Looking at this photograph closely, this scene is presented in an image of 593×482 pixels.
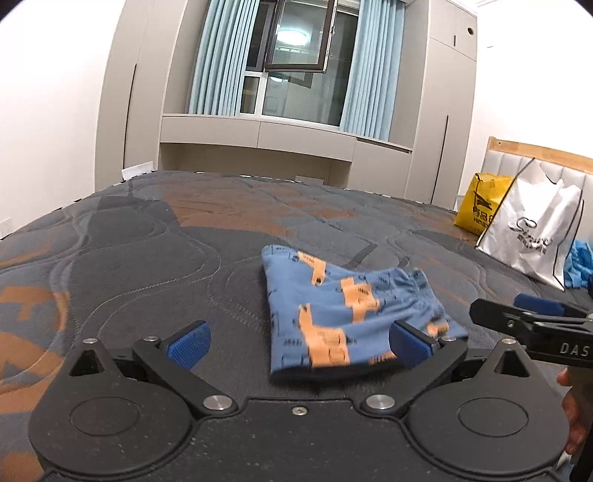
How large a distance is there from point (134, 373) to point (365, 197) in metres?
1.321

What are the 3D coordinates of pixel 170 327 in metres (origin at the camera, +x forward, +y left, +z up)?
(0.257, 0.134, -0.076)

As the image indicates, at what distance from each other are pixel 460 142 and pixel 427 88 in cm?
54.2

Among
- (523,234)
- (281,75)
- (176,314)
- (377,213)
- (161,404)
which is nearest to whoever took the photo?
(161,404)

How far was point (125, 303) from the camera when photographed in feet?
0.903

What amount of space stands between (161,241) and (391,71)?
2.536 meters

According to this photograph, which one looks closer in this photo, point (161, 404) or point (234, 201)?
point (161, 404)

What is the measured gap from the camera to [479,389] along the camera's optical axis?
0.056m

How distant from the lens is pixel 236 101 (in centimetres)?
200.1

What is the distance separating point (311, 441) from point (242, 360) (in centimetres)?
20.5

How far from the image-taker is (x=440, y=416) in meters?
0.049

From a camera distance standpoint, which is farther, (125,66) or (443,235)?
(125,66)

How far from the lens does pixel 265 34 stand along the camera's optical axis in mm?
1978

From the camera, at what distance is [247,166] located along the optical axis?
2030mm

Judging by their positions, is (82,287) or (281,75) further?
(281,75)

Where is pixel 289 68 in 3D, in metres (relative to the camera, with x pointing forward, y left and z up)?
(1.983, 0.091, 1.583)

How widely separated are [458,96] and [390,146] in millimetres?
832

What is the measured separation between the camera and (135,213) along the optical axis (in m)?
0.578

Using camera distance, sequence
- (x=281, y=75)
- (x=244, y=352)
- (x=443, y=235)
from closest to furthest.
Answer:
(x=244, y=352) < (x=443, y=235) < (x=281, y=75)

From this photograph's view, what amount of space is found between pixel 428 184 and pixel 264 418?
2.313 meters

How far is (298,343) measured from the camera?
219 mm

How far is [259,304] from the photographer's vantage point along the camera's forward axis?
332mm

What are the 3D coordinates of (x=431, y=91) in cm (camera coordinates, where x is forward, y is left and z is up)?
(173.1, -104.3, 129.0)
